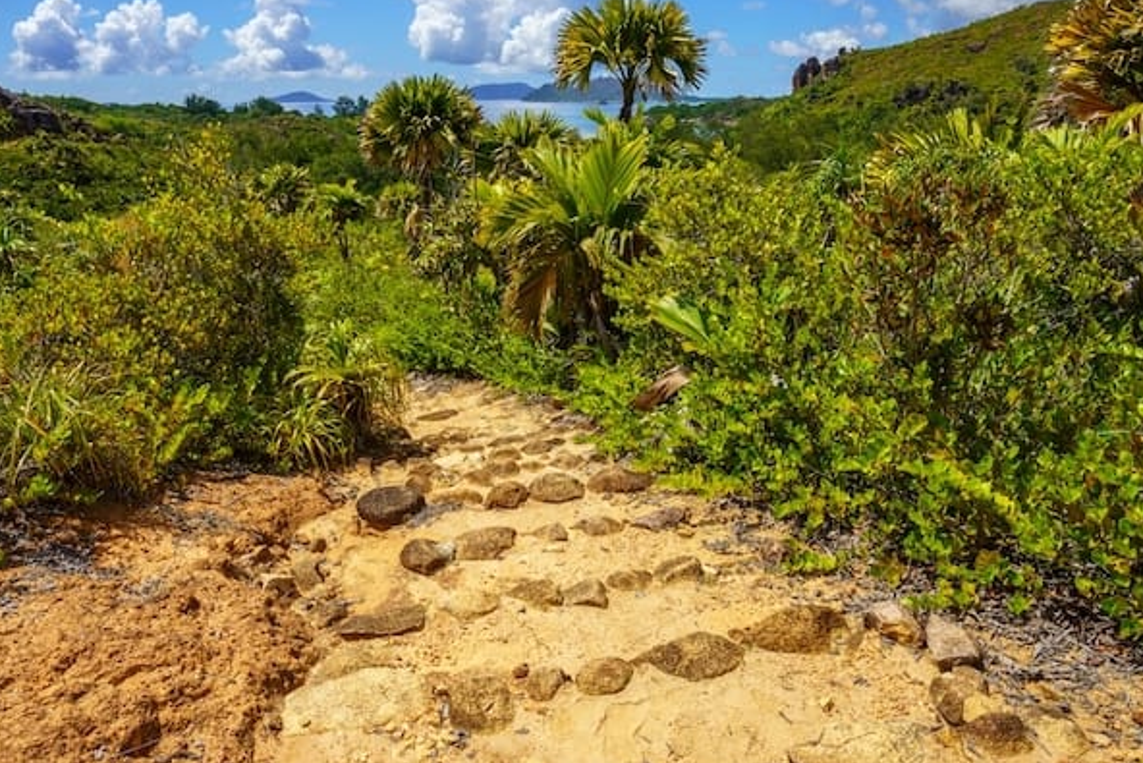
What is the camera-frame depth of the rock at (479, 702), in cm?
352.5
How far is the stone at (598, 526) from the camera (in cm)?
535.9
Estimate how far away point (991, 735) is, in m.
2.982
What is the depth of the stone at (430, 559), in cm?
509.0
